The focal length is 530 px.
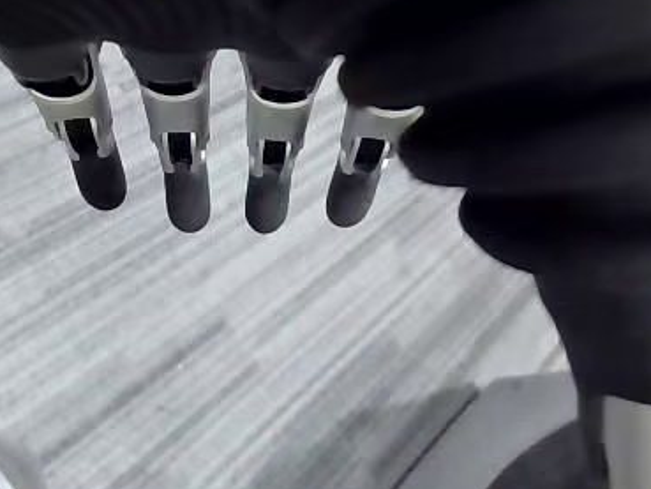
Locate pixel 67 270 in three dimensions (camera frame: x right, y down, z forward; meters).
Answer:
(-0.264, 0.027, 0.529)

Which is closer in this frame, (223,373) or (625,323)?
(625,323)

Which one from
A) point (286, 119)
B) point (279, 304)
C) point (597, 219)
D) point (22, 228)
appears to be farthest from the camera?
point (279, 304)

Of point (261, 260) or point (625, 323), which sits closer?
point (625, 323)

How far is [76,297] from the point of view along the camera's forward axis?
527 millimetres

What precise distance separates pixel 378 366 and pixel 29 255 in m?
0.444

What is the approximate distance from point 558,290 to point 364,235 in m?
0.697

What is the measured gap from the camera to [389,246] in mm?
781

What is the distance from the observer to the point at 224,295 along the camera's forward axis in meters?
0.623

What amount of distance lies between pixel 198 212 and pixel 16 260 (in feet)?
1.384

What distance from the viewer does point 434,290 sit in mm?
802

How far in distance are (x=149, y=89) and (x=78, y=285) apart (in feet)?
1.519

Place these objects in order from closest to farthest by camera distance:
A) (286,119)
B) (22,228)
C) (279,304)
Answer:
(286,119) < (22,228) < (279,304)

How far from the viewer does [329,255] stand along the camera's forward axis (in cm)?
72.3

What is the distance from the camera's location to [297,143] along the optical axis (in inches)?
5.66

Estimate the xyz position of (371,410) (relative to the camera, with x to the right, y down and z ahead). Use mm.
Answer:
(59, 219, 687)

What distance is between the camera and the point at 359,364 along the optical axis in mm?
698

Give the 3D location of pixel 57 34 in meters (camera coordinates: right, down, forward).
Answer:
(-0.041, -0.031, 0.082)

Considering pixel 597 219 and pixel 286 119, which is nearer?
pixel 597 219

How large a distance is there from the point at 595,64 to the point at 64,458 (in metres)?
0.556

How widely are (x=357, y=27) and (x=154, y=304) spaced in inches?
21.69

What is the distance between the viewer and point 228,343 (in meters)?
0.608

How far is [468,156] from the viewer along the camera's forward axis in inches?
2.57
